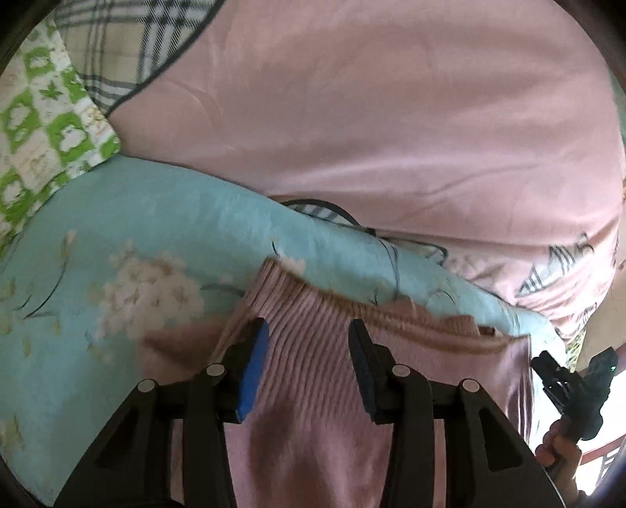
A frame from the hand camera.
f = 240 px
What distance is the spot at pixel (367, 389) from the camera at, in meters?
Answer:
0.076 m
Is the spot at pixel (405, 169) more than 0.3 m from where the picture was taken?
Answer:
no
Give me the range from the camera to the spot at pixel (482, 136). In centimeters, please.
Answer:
10.4 cm
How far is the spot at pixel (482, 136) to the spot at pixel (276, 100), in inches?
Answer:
5.4 in
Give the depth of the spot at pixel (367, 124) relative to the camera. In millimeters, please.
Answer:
132 mm
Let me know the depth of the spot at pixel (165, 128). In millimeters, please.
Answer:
158 mm
